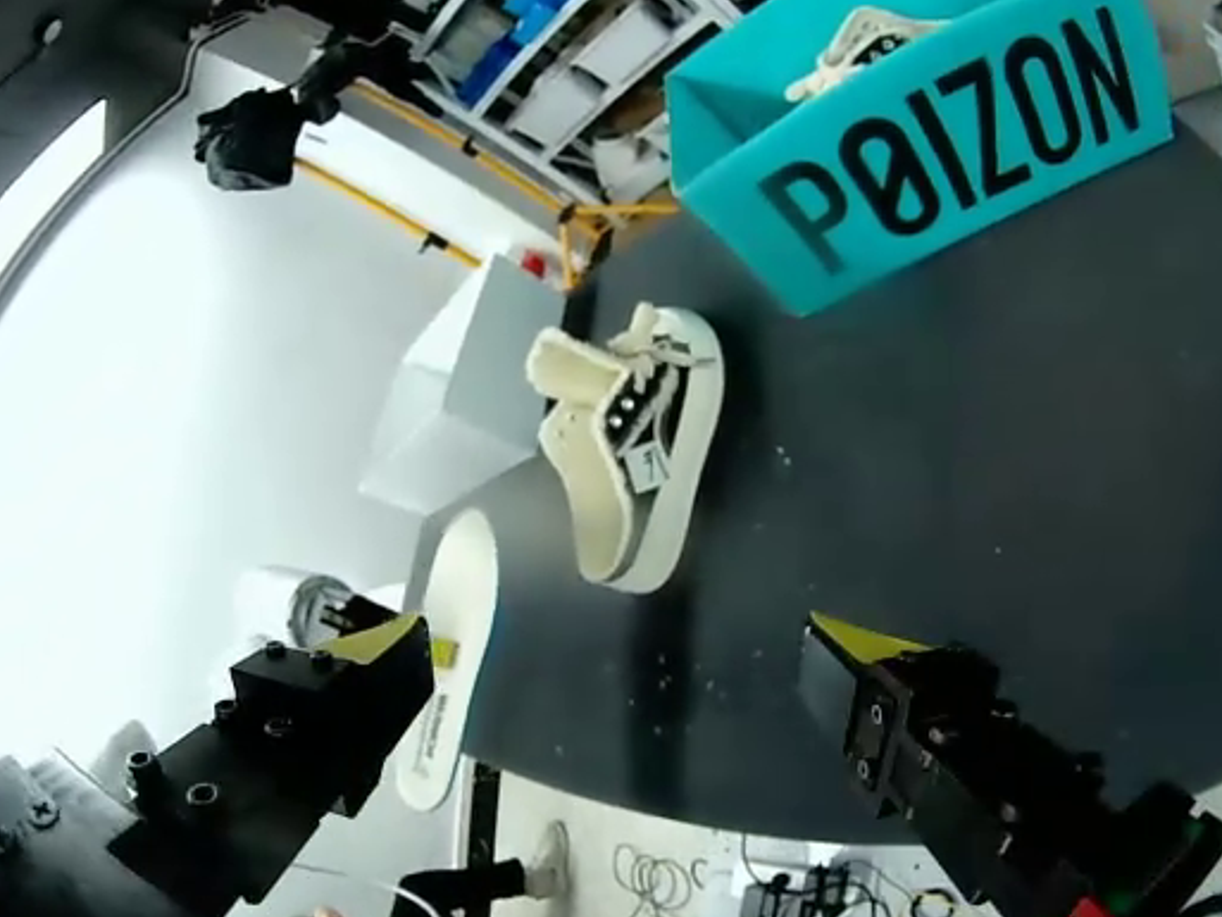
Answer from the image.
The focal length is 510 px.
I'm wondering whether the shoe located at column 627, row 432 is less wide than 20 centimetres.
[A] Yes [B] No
A
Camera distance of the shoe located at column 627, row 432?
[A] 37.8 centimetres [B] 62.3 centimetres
A
